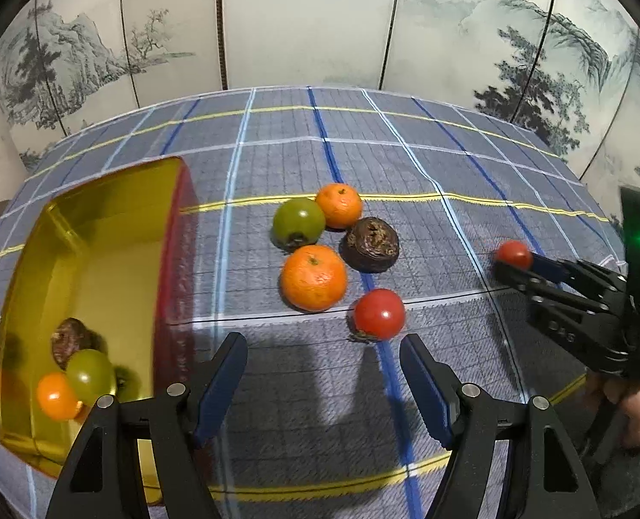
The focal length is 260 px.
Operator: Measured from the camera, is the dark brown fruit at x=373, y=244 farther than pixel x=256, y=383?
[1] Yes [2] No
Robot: 1
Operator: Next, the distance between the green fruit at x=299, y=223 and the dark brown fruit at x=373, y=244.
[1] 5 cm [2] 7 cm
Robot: 1
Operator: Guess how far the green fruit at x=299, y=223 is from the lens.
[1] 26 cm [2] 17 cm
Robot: 2
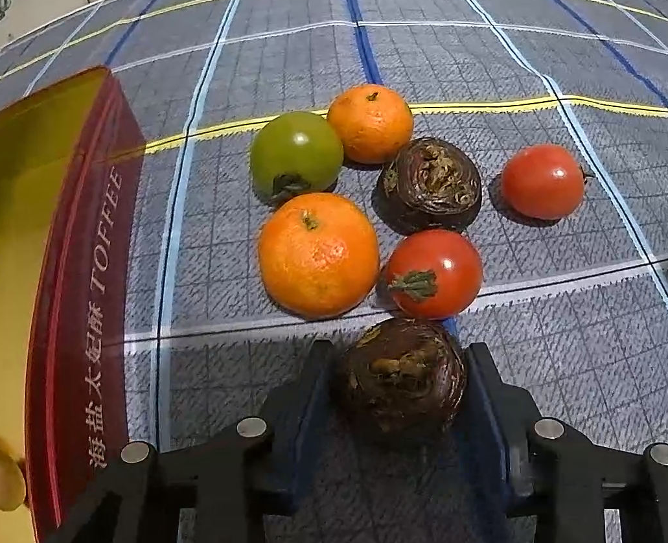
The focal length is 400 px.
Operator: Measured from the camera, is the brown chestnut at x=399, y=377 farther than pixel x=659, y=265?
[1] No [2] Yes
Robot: 1
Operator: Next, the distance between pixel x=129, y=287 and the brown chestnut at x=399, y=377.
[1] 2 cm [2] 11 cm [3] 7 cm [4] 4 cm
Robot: 2
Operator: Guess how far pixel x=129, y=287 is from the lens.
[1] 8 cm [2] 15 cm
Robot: 2
